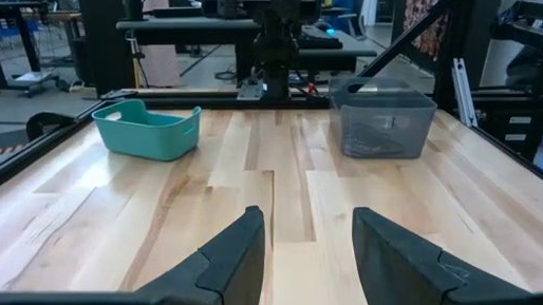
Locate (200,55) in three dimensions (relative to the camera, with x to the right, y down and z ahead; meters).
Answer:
(-1.195, -1.630, 5.813)

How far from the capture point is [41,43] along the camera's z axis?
4964mm

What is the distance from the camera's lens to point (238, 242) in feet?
0.260

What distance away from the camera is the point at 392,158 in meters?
0.513

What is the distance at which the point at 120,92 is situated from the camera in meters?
0.802

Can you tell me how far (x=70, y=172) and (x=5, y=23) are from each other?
492.2 centimetres

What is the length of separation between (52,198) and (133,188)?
3.72 inches

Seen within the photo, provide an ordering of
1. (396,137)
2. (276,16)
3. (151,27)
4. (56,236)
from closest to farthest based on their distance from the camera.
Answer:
(56,236), (396,137), (276,16), (151,27)

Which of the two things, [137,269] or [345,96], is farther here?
[345,96]

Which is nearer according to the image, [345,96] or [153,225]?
[153,225]

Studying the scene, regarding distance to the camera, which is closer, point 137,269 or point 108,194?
point 137,269

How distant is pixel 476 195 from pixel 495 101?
0.408 meters

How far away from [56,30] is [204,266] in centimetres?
613.3

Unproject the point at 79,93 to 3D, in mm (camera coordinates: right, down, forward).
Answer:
(-2276, -702, 4106)

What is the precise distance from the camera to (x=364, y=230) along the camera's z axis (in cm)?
9.1

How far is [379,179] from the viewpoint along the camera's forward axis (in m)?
0.456

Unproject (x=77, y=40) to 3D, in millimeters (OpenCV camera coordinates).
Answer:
(-2312, -1335, 4135)

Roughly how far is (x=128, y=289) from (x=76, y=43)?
4673mm

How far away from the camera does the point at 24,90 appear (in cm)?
406.9

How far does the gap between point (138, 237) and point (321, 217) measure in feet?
0.639

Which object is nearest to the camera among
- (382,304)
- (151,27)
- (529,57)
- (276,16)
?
(382,304)

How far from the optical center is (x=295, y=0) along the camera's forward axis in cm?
50.4

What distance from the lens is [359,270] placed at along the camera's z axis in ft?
0.316
